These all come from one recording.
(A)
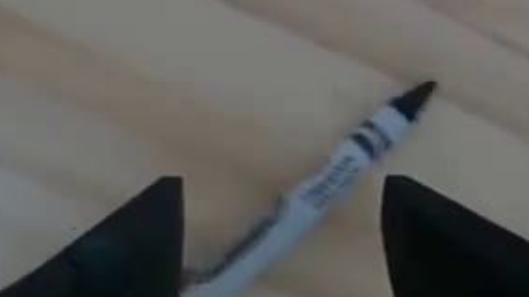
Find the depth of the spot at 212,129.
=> From where the picture was taken, the spot at 212,129 is about 15cm away.
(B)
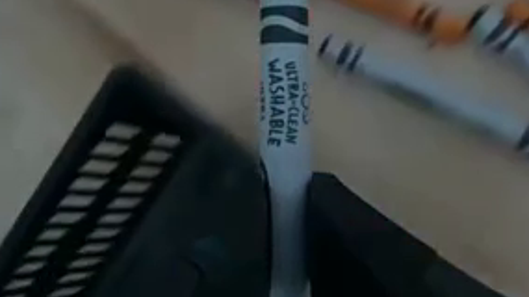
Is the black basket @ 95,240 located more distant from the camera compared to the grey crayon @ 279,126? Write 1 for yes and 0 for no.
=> 1
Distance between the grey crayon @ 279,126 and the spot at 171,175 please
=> The distance from the grey crayon @ 279,126 to the spot at 171,175 is 13cm.
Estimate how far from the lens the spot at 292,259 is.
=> Seen from the camera, the spot at 292,259 lies at a depth of 10cm.
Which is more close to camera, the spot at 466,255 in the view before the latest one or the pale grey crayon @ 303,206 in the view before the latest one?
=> Comparing how far the spot at 466,255 in the view before the latest one and the pale grey crayon @ 303,206 in the view before the latest one are from the camera, the nearer is the spot at 466,255 in the view before the latest one.
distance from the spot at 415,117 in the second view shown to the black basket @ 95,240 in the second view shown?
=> distance from the spot at 415,117 in the second view shown to the black basket @ 95,240 in the second view shown is roughly 12cm
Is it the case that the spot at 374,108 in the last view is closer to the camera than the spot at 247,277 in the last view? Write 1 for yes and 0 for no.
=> 0
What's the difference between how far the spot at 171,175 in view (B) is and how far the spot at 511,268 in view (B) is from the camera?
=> The spot at 171,175 in view (B) is farther from the camera than the spot at 511,268 in view (B) by 3cm.
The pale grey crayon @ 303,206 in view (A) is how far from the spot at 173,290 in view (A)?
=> The direct distance between the spot at 173,290 in view (A) and the pale grey crayon @ 303,206 in view (A) works out to 6cm.
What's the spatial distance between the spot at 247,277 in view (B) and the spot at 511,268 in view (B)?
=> The spot at 511,268 in view (B) lies at a distance from the spot at 247,277 in view (B) of about 15cm.
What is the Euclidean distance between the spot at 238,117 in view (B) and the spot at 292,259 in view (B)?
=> Straight-line distance, the spot at 238,117 in view (B) to the spot at 292,259 in view (B): 13cm.
